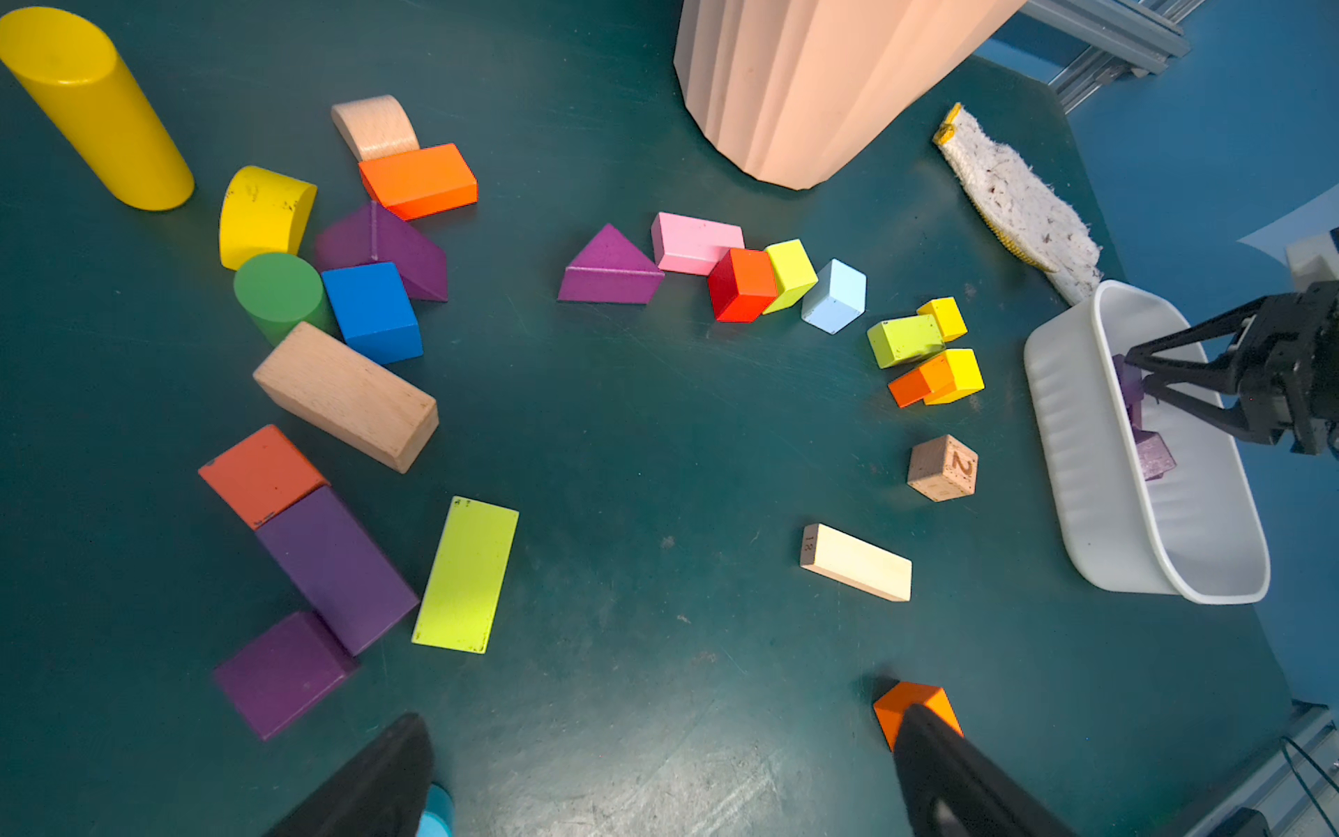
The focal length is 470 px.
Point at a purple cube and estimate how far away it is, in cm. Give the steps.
Pixel: (295, 664)
Opposite edges: (259, 637), (312, 706)
Span in the image = √((312 − 259)² + (706 − 637)²) = 87 px
Real span ≈ 2.9 cm
Distance from the camera = focal length × real span / span in the image = 470 × 2.9 / 87 = 15.7 cm
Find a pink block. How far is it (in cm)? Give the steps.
Pixel: (690, 242)
Opposite edges: (652, 239), (727, 253)
Span in the image = √((727 − 652)² + (253 − 239)²) = 76 px
Real span ≈ 5.0 cm
Distance from the camera = focal length × real span / span in the image = 470 × 5.0 / 76 = 30.9 cm
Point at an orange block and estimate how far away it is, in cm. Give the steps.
Pixel: (420, 181)
Opposite edges: (369, 194), (471, 172)
Span in the image = √((471 − 369)² + (194 − 172)²) = 104 px
Real span ≈ 5.0 cm
Distance from the camera = focal length × real span / span in the image = 470 × 5.0 / 104 = 22.6 cm
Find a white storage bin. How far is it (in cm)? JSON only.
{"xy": [1127, 553], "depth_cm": 33.8}
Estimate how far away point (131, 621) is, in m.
0.173
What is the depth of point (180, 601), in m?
0.179
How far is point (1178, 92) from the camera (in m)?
0.524
